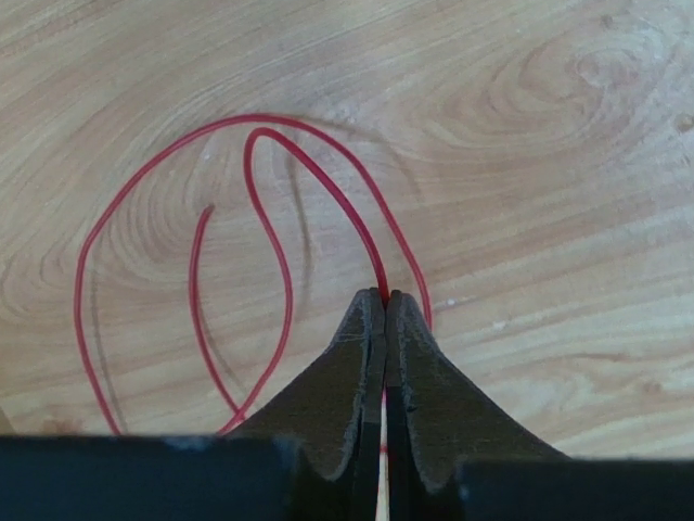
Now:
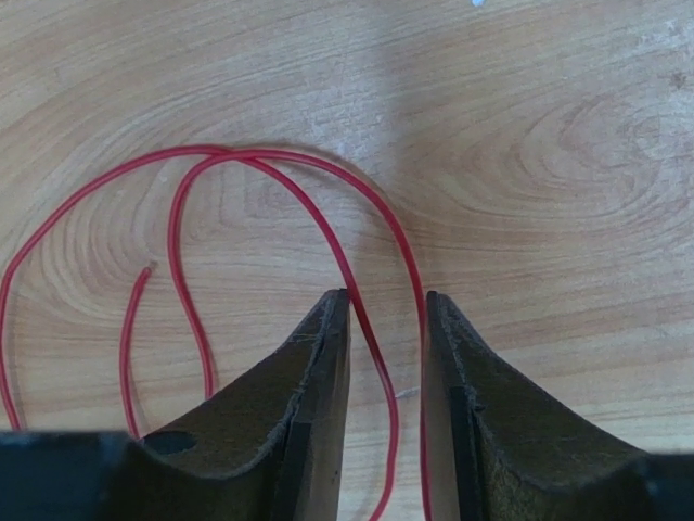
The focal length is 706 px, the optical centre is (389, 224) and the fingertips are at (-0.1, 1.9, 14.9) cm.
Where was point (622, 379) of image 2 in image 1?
[599, 275]
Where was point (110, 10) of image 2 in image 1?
[151, 24]
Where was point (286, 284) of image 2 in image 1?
[315, 231]
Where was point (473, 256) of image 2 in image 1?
[463, 187]
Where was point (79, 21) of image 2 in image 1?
[128, 36]
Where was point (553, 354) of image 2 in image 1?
[539, 261]
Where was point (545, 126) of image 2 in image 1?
[507, 72]
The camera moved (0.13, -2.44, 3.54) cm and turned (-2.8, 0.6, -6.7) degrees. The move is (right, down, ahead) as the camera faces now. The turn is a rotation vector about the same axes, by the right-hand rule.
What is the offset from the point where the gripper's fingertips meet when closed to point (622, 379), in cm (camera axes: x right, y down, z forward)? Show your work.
Match in image 1: (599, 275)
Lens distortion: small
Corrected for the turn = (599, 275) rotated by (2.8, -0.6, 6.7) degrees = (585, 264)
Disparity in y = 264 − 379 = -115 px
Pixels from centre = 264 − 224 = 40 px
Depth = (focal length × move down − pixels from centre × move ahead) / disparity = (706 × (-2.44) − 40 × 3.54) / (-115) = (-1722.64 − 141.6) / (-115) = -1864.24 / (-115) = 16.2 cm
Right of the camera = (x − centre x) × depth / focal length = (622 − 389) × 16.2 / 706 = 5.3 cm
Down from the camera = (y − centre y) × depth / focal length = (379 − 224) × 16.2 / 706 = 3.6 cm
Offset = (right, down, depth) − fingertips = (5.3, 3.6, 16.2) − (-0.1, 1.9, 14.9) = (5.4, 1.7, 1.3) cm
Between the fingers? no
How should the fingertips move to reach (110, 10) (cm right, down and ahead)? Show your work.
Match in image 1: (151, 24)
Lens distortion: small
Corrected for the turn = (151, 24) rotated by (2.8, -0.6, 6.7) degrees = (166, -42)
Disparity in x = 166 − 110 = 56 px
Pixels from centre = 166 − 389 = -223 px
Depth = (focal length × move right − pixels from centre × move ahead) / disparity = (706 × 0.13 − (-223) × 3.54) / 56 = (91.78 − (-789.42)) / 56 = 881.2 / 56 = 15.7 cm
Right of the camera = (x − centre x) × depth / focal length = (110 − 389) × 15.7 / 706 = -6.2 cm
Down from the camera = (y − centre y) × depth / focal length = (10 − 224) × 15.7 / 706 = -4.8 cm
Offset = (right, down, depth) − fingertips = (-6.2, -4.8, 15.7) − (-0.1, 1.9, 14.9) = (-6.1, -6.7, 0.8) cm
Between the fingers? no
